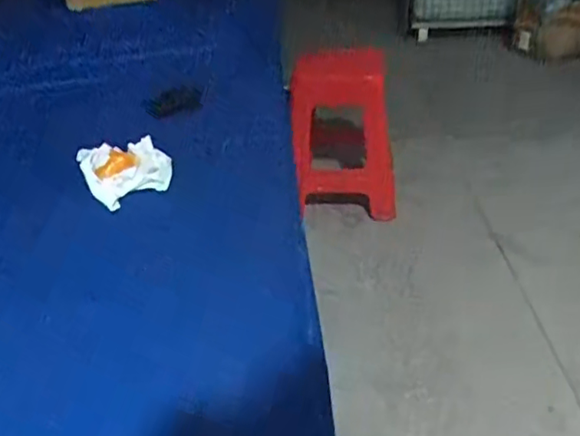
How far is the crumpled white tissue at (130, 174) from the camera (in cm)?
88.3
